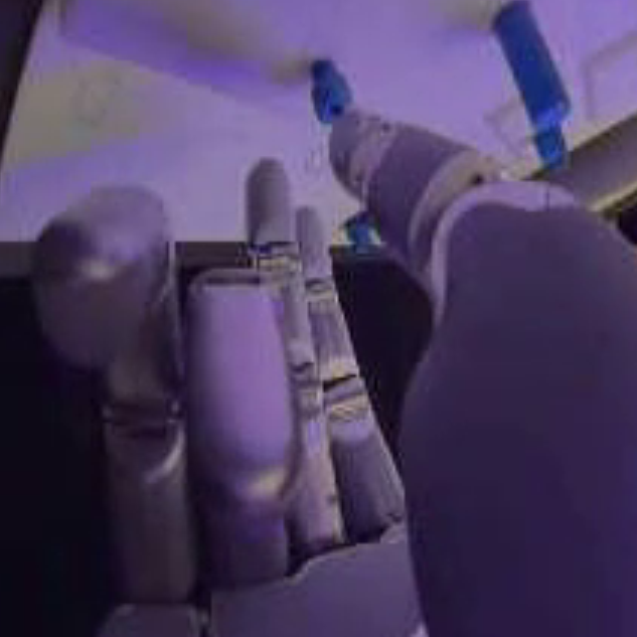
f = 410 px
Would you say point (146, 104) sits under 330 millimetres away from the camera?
yes
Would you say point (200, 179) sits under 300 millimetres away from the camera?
yes
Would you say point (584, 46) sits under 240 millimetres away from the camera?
yes
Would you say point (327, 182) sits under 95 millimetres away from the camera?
no
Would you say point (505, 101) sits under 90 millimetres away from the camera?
no
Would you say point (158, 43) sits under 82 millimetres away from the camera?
no
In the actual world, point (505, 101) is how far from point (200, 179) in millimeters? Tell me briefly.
About 165 millimetres apart.
